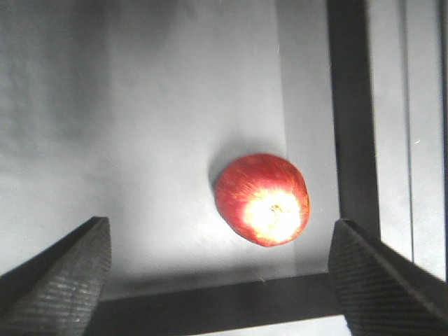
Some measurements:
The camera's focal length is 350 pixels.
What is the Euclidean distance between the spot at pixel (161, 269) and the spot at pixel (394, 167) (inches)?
about 8.4 in
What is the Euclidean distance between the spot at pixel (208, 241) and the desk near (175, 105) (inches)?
about 5.0 in
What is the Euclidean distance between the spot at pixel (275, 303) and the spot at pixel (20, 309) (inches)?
about 9.6 in
